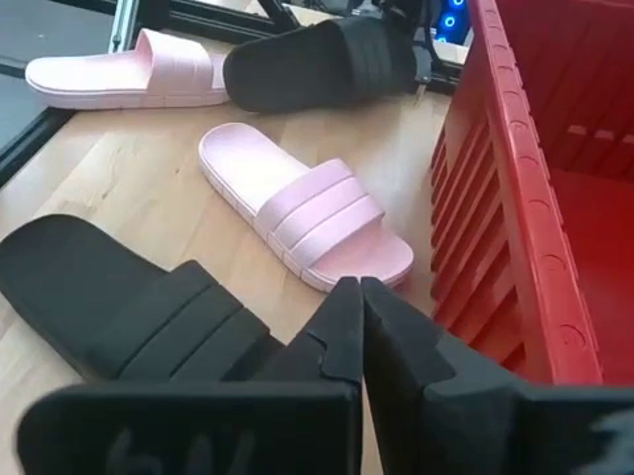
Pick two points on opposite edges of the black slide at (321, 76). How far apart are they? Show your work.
Real size ~ 9.5 cm
Edges: (310, 27), (328, 105)
Size in the image = sqrt((328 - 310)**2 + (105 - 27)**2) = 80 px
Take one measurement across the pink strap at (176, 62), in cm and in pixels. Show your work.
Real size ~ 7.1 cm
Edges: (149, 62), (210, 62)
Size in the image = 210 - 149 = 61 px
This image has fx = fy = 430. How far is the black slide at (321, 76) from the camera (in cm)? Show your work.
Depth = focal length * real size / size in the image = 430 * 9.5 / 80 = 51.1 cm
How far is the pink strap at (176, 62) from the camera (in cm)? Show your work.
Depth = focal length * real size / size in the image = 430 * 7.1 / 61 = 50.0 cm
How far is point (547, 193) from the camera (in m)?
0.193
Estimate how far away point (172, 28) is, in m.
0.650
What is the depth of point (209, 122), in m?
0.515
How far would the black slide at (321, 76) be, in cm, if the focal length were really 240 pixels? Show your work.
Depth = focal length * real size / size in the image = 240 * 9.5 / 80 = 28.5 cm
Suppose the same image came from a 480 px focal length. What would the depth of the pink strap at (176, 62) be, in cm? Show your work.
Depth = focal length * real size / size in the image = 480 * 7.1 / 61 = 55.9 cm
